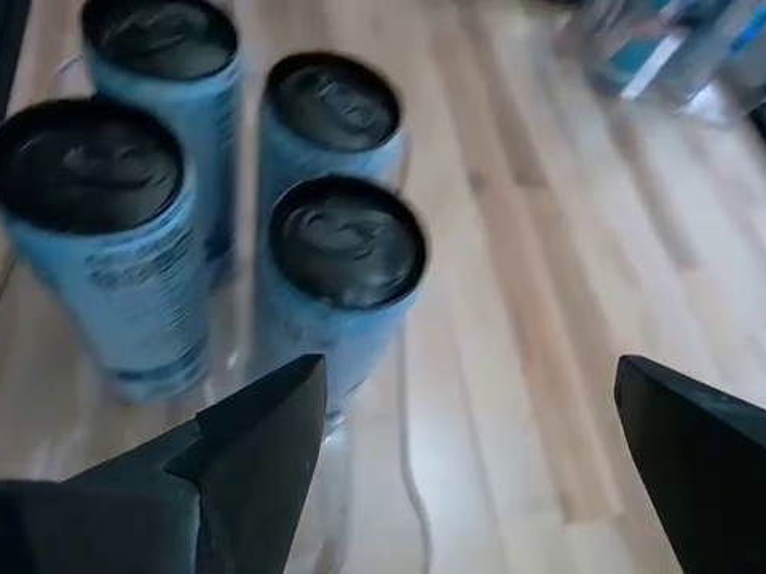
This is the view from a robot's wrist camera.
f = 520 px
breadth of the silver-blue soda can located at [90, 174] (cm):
5.3
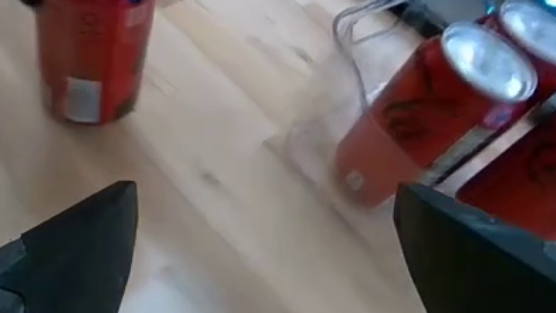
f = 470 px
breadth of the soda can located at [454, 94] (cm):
5.8
